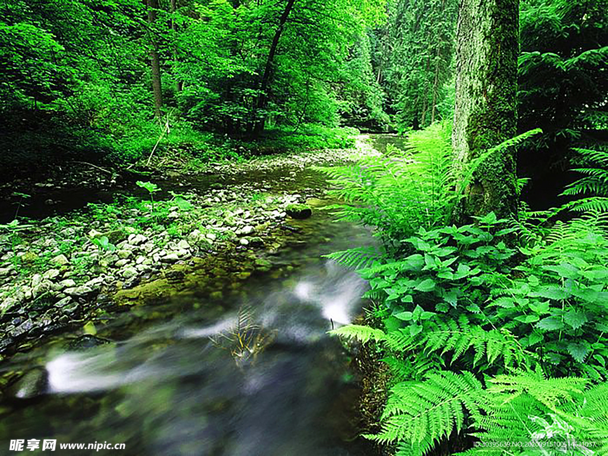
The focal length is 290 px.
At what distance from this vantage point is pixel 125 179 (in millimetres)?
7812

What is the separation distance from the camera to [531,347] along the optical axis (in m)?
1.71

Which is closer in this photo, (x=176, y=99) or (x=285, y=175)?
(x=285, y=175)

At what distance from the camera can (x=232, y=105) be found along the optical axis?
39.3ft

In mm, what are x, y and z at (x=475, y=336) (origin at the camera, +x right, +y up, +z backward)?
(1020, -649, -1711)

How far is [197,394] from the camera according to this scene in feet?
9.23

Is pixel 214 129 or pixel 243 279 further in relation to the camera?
pixel 214 129

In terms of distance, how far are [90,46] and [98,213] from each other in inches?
197

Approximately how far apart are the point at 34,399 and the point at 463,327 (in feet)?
12.0

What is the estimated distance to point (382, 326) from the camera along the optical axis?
9.75 feet

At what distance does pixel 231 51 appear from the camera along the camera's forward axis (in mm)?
11906

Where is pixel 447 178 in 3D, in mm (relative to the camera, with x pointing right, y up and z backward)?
(1318, 454, -2629)

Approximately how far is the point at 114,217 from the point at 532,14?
7584 mm

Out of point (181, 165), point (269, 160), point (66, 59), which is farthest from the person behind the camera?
point (269, 160)

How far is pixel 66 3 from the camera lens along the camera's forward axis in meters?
6.44

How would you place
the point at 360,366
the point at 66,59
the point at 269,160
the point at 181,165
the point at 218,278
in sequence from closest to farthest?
the point at 360,366, the point at 218,278, the point at 66,59, the point at 181,165, the point at 269,160

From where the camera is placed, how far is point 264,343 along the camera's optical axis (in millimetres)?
3404

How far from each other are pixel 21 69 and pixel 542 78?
9.68m

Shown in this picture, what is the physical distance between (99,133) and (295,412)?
9456mm

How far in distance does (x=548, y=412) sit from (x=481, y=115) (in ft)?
7.32

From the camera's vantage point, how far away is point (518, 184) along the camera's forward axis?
2686mm

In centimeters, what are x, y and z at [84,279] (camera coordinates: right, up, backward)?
(-303, -71, -397)

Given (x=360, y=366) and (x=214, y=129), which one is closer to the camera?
(x=360, y=366)
